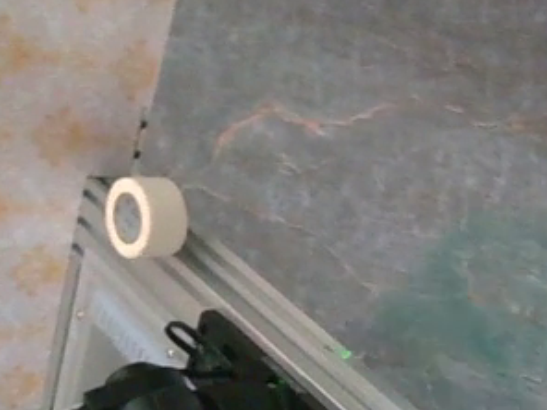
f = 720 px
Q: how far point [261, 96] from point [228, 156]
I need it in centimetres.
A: 5.8cm.
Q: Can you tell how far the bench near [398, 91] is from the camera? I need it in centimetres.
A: 45.0cm.
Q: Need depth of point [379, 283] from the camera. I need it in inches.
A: 18.3in.
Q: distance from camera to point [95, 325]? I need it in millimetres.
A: 738mm.
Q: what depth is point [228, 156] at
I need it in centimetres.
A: 57.6cm.
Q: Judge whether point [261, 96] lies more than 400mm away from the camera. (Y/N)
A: Y.
